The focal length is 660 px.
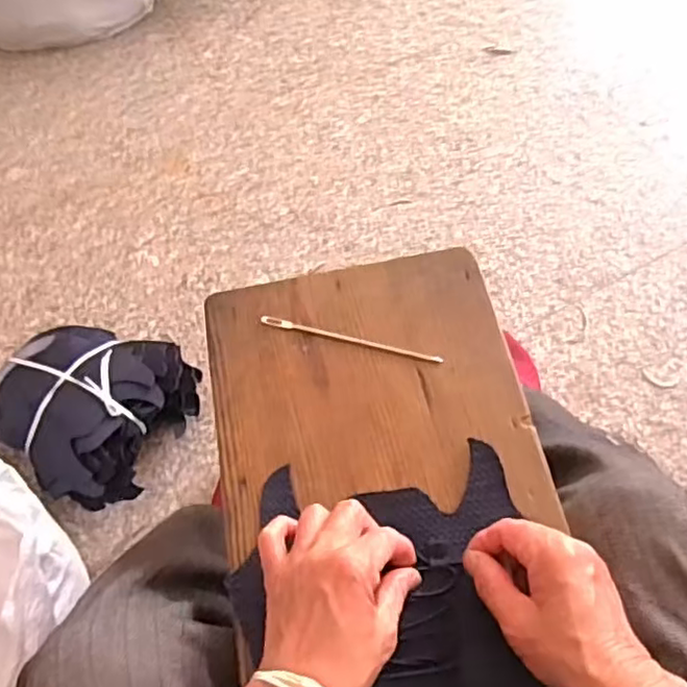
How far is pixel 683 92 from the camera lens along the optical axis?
3.831 ft

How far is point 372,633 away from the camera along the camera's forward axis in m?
0.367

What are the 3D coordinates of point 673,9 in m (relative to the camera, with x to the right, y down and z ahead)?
(0.679, -0.685, 1.298)

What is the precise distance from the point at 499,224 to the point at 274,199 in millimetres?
377

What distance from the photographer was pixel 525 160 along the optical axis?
111.5 cm

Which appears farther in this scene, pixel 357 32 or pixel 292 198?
pixel 357 32

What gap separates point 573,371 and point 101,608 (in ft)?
2.327

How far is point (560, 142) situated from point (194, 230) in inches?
25.48

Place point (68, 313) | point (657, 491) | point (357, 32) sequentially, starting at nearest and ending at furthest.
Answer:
point (657, 491)
point (68, 313)
point (357, 32)

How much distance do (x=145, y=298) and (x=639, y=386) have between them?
2.456ft

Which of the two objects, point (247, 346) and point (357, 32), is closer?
point (247, 346)

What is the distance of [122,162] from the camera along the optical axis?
1.170 metres

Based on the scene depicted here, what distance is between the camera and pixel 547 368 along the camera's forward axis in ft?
3.080

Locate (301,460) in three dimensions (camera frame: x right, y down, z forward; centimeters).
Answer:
(-2.9, 8.4, 48.4)

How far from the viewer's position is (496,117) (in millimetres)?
1169

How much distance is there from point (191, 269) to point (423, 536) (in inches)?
28.61

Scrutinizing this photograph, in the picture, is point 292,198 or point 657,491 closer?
point 657,491

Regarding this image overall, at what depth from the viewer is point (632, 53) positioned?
48.10 inches

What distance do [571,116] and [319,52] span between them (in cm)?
49.2

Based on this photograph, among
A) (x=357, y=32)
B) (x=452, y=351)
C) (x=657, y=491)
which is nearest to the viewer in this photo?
(x=657, y=491)

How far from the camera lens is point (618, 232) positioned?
1.033 meters

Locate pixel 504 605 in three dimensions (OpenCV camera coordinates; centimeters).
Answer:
(9.2, 15.0, 37.6)

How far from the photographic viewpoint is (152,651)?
407mm
